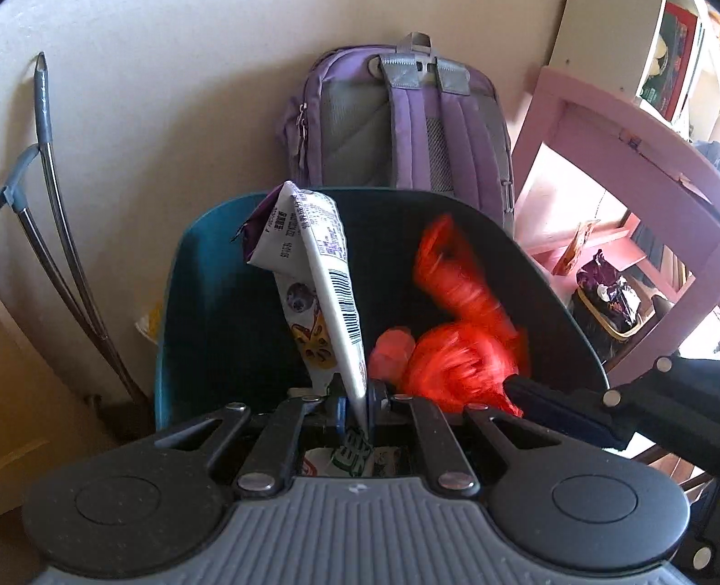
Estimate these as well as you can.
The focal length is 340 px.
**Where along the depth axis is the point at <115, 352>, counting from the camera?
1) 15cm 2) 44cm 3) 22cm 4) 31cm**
2) 44cm

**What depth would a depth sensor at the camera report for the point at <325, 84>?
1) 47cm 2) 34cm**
2) 34cm

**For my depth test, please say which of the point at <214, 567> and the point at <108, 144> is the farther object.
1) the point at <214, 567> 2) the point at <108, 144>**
2) the point at <108, 144>

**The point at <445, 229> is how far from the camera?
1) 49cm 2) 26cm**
2) 26cm

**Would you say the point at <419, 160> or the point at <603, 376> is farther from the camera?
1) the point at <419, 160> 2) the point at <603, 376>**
1) the point at <419, 160>

